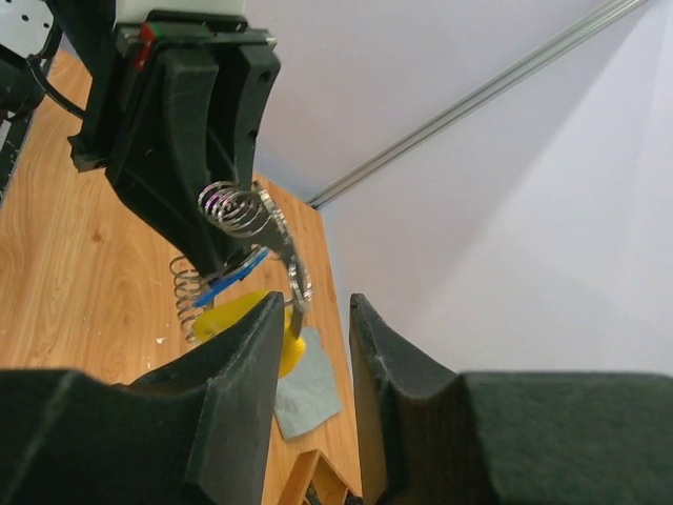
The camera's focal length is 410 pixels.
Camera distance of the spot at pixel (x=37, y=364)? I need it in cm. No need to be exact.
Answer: The camera is 46 centimeters from the spot at pixel (x=37, y=364).
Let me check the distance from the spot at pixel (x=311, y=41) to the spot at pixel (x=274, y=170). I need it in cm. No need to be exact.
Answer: It's about 36 centimeters.
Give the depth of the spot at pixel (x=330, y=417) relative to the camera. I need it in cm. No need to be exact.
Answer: Looks like 80 centimeters.
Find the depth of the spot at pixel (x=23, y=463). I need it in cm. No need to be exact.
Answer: Around 3 centimeters.
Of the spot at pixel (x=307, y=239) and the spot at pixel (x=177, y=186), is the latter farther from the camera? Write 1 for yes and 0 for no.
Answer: 0
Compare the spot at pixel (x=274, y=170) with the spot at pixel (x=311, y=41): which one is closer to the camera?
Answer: I'd say the spot at pixel (x=311, y=41).
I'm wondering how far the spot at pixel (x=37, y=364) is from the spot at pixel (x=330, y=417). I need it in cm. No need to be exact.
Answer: Somewhere around 51 centimeters.
